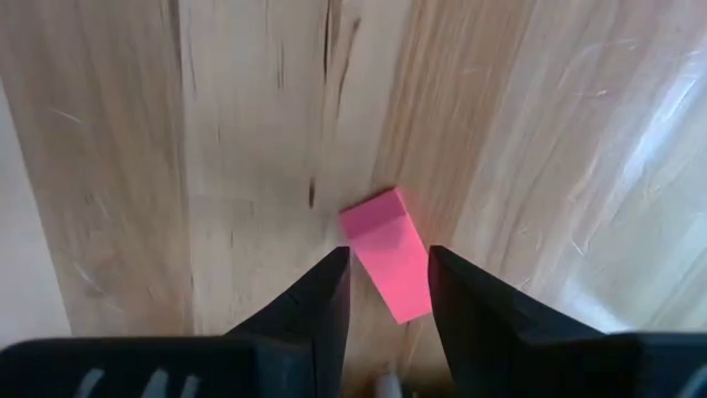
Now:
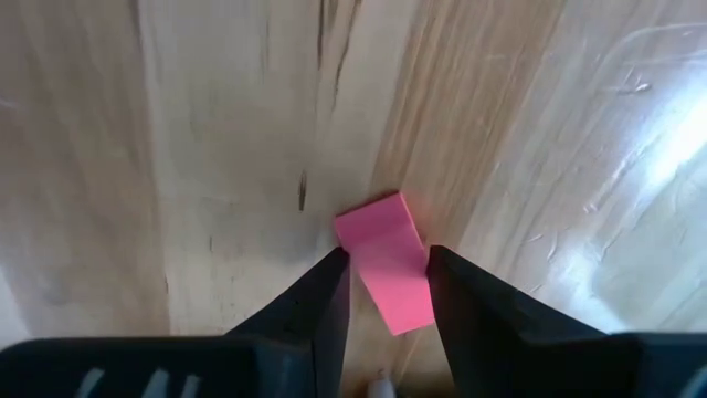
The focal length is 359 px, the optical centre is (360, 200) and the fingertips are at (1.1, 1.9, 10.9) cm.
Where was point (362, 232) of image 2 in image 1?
[364, 226]
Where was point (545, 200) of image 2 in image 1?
[527, 195]
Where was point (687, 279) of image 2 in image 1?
[670, 271]
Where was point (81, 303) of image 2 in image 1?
[116, 295]
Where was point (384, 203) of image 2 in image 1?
[383, 200]
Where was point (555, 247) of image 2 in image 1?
[541, 239]
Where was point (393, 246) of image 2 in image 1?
[393, 238]
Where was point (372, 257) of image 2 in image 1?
[374, 248]
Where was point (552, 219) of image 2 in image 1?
[536, 212]
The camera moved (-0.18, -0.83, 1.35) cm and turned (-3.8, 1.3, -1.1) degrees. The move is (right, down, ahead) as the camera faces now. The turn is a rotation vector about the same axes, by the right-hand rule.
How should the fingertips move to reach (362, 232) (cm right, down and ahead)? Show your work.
Same point in image 1: (364, 226)
Lens distortion: small
Without the rotation = (364, 226) rotated by (3.8, -1.3, 1.1) degrees = (356, 202)
Shift in y = 202 - 232 = -30 px
Pixels from centre = 202 - 200 = 2 px
Depth = (focal length * move down - pixels from centre * move ahead) / shift = (359 * (-0.83) - 2 * 1.35) / (-30) = (-297.97 - 2.7) / (-30) = -300.67 / (-30) = 10.0 cm
Right of the camera = (x - centre x) * depth / focal length = (362 - 360) * 10.0 / 359 = 0.1 cm
Down from the camera = (y - centre y) * depth / focal length = (232 - 200) * 10.0 / 359 = 0.9 cm
Offset = (right, down, depth) - fingertips = (0.1, 0.9, 10.0) - (1.1, 1.9, 10.9) = (-1.0, -1.0, -0.9) cm
Between the fingers? maybe
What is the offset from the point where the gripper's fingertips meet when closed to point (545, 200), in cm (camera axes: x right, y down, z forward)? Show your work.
Same point in image 1: (527, 195)
Lens distortion: small
Without the rotation = (527, 195) rotated by (3.8, -1.3, 1.1) degrees = (518, 174)
Shift in x = 518 - 545 = -27 px
Pixels from centre = 518 - 360 = 158 px
Depth = (focal length * move right - pixels from centre * move ahead) / shift = (359 * (-0.18) - 158 * 1.35) / (-27) = (-64.62 - 213.3) / (-27) = -277.92 / (-27) = 10.3 cm
Right of the camera = (x - centre x) * depth / focal length = (545 - 360) * 10.3 / 359 = 5.3 cm
Down from the camera = (y - centre y) * depth / focal length = (200 - 200) * 10.3 / 359 = 0.0 cm
Offset = (right, down, depth) - fingertips = (5.3, 0.0, 10.3) - (1.1, 1.9, 10.9) = (4.2, -1.9, -0.6) cm
Between the fingers? no
